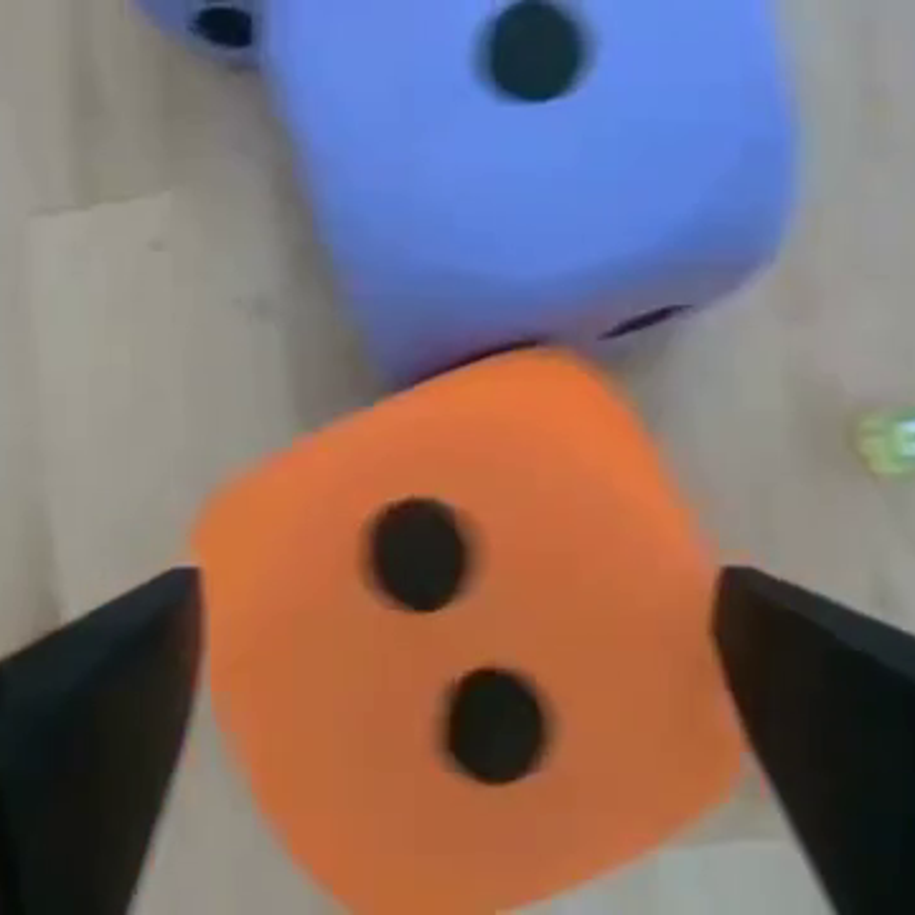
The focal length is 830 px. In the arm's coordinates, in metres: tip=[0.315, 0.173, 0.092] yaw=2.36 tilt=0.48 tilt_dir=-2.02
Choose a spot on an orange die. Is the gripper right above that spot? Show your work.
Orange die: at (466, 634)
Where the gripper would land: (469, 592)
Offset right in the image ≈ -0.001 m
Offset up in the image ≈ -0.006 m
Image right, in the arm's axes = (cos(yaw), sin(yaw)) = (cos(2.36), sin(2.36)) = (-0.710, 0.704)
Image up, in the arm's axes = (-sin(yaw), cos(yaw)) = (-0.704, -0.710)
Move = offset right × image right + offset up × image up = -0.001 × (-0.710, 0.704) + (-0.006) × (-0.704, -0.710) = (0.005, 0.004) m
Goal = tip + move = (0.315, 0.173) + (0.005, 0.004) = (0.320, 0.177) m
Length of the move = √(0.005² + 0.004²) = 0.006 m
Lined up (within 0.02 m)? 0.006 < 0.02, so yes
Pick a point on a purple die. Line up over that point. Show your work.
Purple die: at (540, 153)
Where the gripper would land: (469, 592)
Offset right in the image ≈ 0.012 m
Offset up in the image ≈ 0.069 m
Image right, in the arm's axes = (cos(yaw), sin(yaw)) = (cos(2.36), sin(2.36)) = (-0.710, 0.704)
Image up, in the arm's axes = (-sin(yaw), cos(yaw)) = (-0.704, -0.710)
Move = offset right × image right + offset up × image up = 0.012 × (-0.710, 0.704) + 0.069 × (-0.704, -0.710) = (-0.057, -0.041) m
Goal = tip + move = (0.315, 0.173) + (-0.057, -0.041) = (0.258, 0.132) m
Length of the move = √((-0.057)² + (-0.041)²) = 0.070 m
Lined up before the move (within 0.02 m)? 0.070 ≥ 0.02, so no
